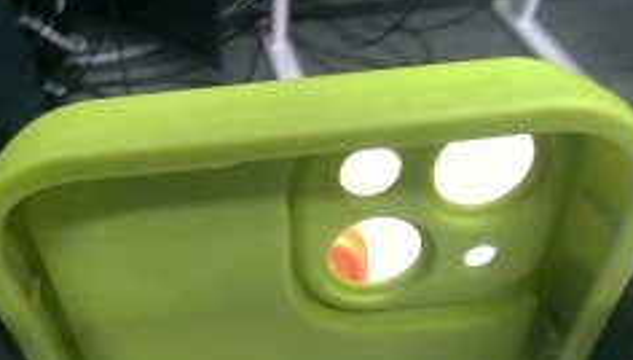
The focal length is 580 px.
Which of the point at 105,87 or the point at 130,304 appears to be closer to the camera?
the point at 130,304

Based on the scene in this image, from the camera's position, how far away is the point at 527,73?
0.07 m

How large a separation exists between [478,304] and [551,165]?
0.02 meters

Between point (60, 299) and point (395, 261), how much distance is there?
275 mm

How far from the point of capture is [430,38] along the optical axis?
5.862 feet

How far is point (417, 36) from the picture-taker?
5.877 ft

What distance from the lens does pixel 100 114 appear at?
62mm

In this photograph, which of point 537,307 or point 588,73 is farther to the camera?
point 588,73

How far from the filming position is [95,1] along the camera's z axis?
136.7cm

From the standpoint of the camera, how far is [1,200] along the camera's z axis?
5.7 centimetres

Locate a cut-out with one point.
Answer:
[358,251]

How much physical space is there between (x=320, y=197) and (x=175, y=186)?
0.02 m

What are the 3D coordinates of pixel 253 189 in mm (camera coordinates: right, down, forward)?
(-8, 1, 69)

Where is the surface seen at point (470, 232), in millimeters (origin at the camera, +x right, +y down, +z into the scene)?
(20, 7, 79)

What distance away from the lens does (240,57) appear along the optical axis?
1.67m

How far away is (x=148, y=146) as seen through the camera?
5.7cm

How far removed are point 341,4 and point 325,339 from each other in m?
1.91
